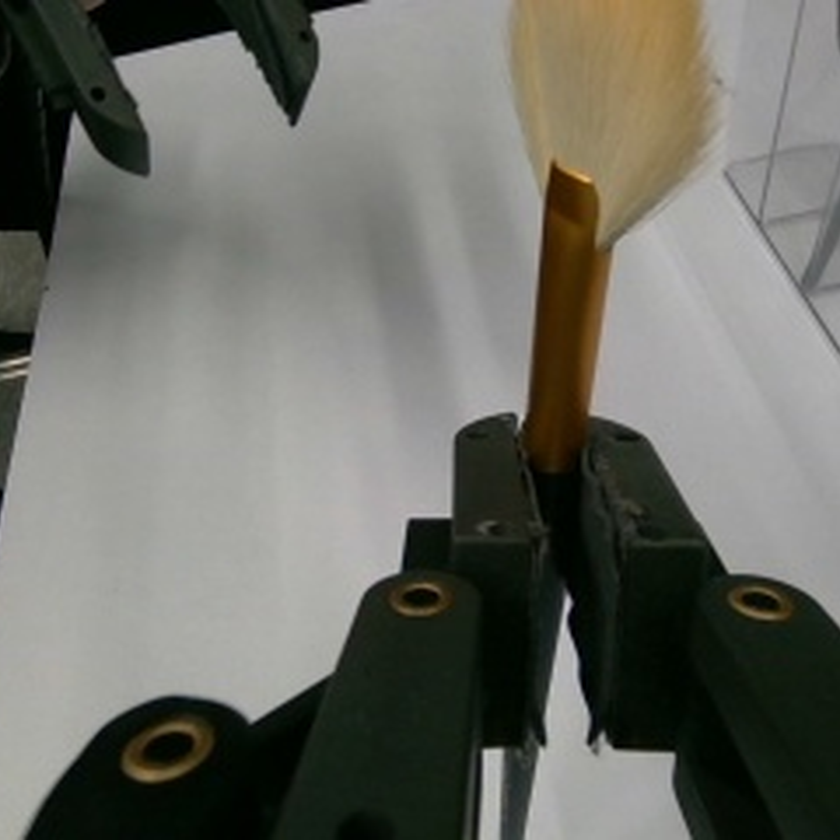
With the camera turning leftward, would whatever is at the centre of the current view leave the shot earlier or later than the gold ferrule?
Later.
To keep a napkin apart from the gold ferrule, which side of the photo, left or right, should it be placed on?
Left.
